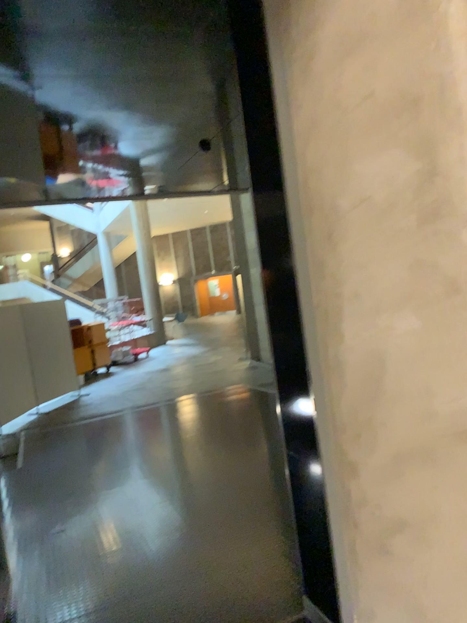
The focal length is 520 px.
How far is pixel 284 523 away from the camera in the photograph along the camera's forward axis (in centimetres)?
306

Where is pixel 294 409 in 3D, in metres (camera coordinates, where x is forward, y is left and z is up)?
(2.00, -0.23, -0.38)

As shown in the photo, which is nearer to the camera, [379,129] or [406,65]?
[406,65]

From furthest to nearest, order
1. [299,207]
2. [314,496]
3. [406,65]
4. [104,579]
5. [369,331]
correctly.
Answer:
[104,579]
[314,496]
[299,207]
[369,331]
[406,65]

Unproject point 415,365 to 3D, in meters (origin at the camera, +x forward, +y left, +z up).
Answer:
(1.52, -0.53, -0.16)

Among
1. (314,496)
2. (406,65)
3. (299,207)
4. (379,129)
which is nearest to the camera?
(406,65)

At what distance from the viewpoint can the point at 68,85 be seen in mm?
2580

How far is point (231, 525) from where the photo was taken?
10.2 feet

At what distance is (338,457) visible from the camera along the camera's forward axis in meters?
1.82

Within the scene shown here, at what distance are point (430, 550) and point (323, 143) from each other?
4.28 feet

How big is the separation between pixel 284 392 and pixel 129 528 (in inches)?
67.9

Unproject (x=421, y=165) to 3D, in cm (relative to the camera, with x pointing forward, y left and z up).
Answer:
(141, -51, 39)

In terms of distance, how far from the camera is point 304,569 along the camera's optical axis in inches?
87.5

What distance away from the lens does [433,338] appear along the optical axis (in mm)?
1460

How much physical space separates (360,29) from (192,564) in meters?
2.59

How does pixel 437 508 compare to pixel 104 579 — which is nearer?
pixel 437 508

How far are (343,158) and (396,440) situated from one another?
35.2 inches

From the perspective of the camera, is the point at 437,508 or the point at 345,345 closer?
the point at 437,508

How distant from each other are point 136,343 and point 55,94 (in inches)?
57.2

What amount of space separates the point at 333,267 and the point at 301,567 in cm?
140

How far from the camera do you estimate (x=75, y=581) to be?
285 centimetres

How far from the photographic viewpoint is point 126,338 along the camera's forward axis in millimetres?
2062

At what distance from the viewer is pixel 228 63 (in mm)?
2188
